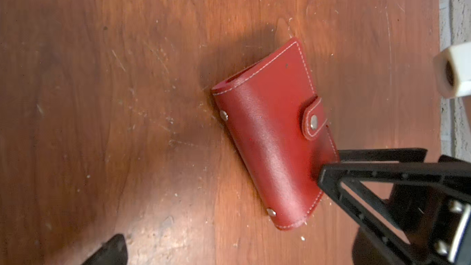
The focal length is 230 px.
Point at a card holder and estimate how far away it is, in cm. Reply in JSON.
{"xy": [273, 133], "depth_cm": 14.0}
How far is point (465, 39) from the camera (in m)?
0.46
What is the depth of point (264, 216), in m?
0.17
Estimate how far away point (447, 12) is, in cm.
48.3
